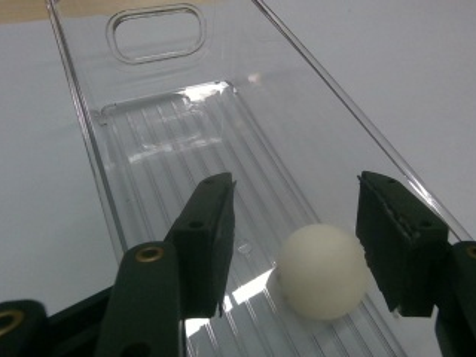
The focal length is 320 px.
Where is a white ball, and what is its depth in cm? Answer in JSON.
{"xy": [323, 272], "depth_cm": 11.2}
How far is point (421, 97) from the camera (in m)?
0.26
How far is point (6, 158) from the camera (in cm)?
18.2
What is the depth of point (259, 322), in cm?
15.1
